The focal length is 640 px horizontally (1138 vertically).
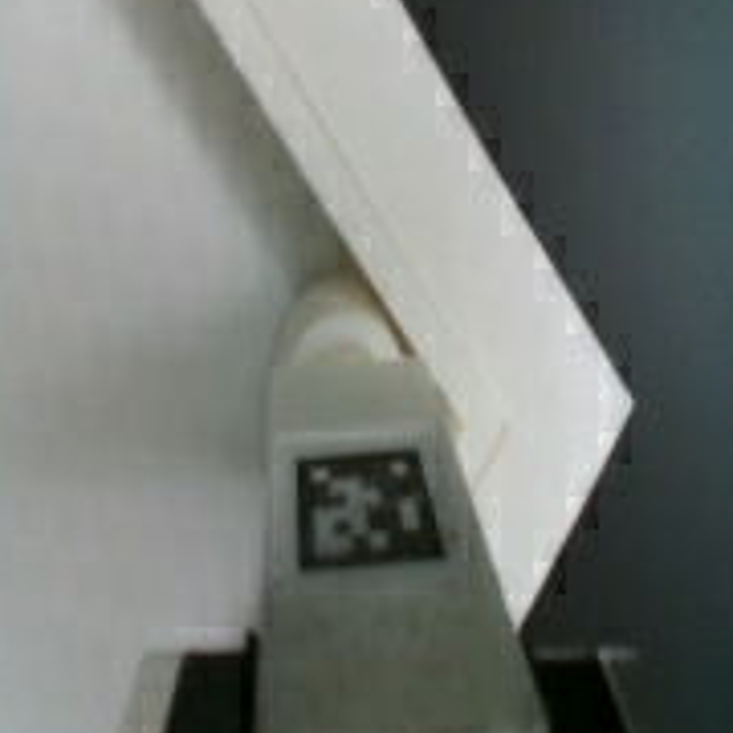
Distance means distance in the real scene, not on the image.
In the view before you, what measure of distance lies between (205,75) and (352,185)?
0.044m

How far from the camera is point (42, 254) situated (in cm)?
15.3

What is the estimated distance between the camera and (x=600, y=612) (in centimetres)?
18.3

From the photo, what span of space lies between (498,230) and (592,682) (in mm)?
69

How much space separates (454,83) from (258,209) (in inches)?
2.02

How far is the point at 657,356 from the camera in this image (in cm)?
17.5

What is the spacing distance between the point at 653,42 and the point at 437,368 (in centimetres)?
7.7

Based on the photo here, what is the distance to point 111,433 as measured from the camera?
0.525 ft

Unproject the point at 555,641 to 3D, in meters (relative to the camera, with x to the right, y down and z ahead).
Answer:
(0.053, 0.043, 0.183)

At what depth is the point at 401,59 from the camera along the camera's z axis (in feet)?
0.422

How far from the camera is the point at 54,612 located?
16.5 cm

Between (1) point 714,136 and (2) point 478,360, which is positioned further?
(1) point 714,136

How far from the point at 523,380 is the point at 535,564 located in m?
0.024

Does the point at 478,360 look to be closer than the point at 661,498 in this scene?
Yes

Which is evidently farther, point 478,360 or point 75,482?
point 75,482

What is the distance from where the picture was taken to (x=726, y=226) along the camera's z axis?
17.2 centimetres

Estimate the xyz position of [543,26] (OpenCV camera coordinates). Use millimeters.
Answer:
(44, -47, 160)

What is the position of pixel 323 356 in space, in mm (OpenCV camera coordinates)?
(-9, -1, 136)

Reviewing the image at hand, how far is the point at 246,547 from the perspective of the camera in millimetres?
168

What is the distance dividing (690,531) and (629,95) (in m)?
0.071

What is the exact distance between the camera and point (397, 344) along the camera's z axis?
143 mm
